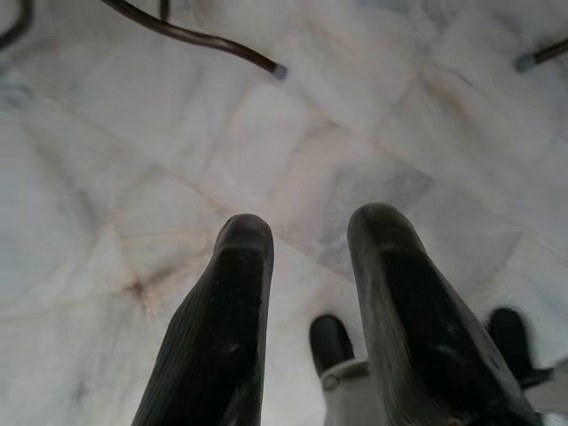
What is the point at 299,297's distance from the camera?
66.7cm

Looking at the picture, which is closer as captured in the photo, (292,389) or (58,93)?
(292,389)

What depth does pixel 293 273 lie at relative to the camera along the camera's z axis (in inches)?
26.48

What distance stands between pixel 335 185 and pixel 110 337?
1.678 feet

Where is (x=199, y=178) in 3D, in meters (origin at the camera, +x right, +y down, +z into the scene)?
(-0.173, -0.068, 0.707)

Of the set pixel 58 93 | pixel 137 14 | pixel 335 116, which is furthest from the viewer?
pixel 58 93

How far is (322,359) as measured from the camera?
608 millimetres

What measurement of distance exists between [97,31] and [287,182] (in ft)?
2.02

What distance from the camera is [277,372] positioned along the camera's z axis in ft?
2.14

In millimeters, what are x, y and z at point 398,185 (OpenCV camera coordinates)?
(209, -54, 681)

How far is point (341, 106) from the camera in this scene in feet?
2.33

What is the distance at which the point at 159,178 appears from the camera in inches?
28.18

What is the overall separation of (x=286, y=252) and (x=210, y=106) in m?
0.34

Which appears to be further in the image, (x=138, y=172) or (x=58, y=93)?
(x=58, y=93)

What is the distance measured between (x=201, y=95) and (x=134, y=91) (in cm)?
17.4

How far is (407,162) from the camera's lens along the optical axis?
26.99 inches

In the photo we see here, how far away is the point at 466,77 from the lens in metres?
0.72

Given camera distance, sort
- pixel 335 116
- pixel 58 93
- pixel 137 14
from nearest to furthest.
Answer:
1. pixel 137 14
2. pixel 335 116
3. pixel 58 93

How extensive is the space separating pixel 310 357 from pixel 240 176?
14.18 inches

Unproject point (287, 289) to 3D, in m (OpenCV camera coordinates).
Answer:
(0.000, 0.140, 0.669)

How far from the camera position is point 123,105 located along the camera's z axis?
79.4 cm

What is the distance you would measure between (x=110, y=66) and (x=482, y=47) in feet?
2.69

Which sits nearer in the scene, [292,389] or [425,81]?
[292,389]
